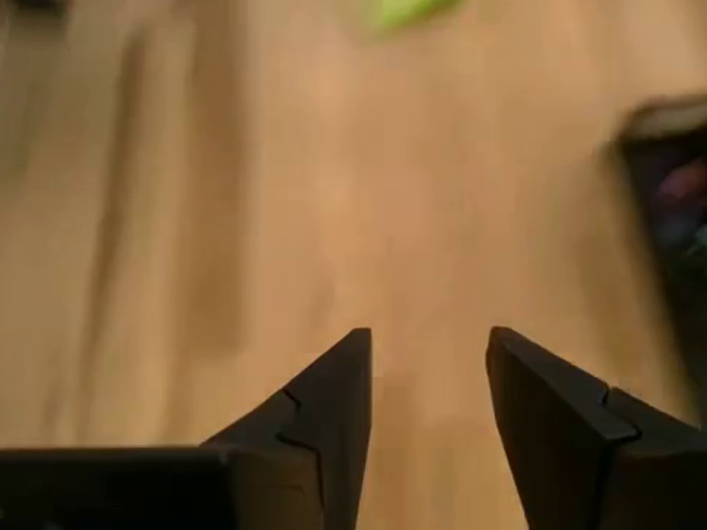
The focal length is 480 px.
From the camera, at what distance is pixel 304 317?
10.01 inches

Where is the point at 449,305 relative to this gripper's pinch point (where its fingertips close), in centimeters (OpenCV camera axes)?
(3.1, 0.2, 13.9)

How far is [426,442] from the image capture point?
225 mm

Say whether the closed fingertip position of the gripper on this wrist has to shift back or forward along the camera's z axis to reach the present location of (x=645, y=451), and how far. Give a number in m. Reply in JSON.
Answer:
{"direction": "back", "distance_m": 0.053}

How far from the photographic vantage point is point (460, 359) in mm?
236

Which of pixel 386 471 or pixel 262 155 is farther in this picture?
pixel 262 155

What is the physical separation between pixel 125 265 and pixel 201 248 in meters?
0.043

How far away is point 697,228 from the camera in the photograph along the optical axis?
0.244 metres

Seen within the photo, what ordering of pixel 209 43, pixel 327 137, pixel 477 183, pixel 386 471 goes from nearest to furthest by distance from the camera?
pixel 386 471 < pixel 477 183 < pixel 327 137 < pixel 209 43

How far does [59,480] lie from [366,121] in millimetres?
278

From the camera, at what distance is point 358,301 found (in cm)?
25.4

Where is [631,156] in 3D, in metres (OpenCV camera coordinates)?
(0.160, -0.062, 0.264)

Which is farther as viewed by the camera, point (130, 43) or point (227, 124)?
point (130, 43)

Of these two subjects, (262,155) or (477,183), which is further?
(262,155)

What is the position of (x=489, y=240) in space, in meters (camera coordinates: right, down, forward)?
(0.074, -0.013, 0.257)

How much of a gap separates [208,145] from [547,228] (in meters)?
0.205

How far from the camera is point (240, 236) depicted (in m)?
0.275

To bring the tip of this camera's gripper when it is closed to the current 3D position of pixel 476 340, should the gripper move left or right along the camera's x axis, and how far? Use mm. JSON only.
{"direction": "right", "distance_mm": 43}

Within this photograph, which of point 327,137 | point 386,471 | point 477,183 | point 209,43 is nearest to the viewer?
point 386,471

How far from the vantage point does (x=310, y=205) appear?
27.7 cm

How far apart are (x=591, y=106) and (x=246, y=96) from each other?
213mm

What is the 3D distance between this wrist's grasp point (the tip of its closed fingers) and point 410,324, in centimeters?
13.9

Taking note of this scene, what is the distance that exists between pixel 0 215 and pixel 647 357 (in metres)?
0.367

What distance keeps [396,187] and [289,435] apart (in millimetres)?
226

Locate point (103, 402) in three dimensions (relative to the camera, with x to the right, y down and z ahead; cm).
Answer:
(-12.5, 6.9, 25.1)

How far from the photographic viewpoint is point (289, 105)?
30.4cm

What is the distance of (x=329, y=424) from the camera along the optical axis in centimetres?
6.4
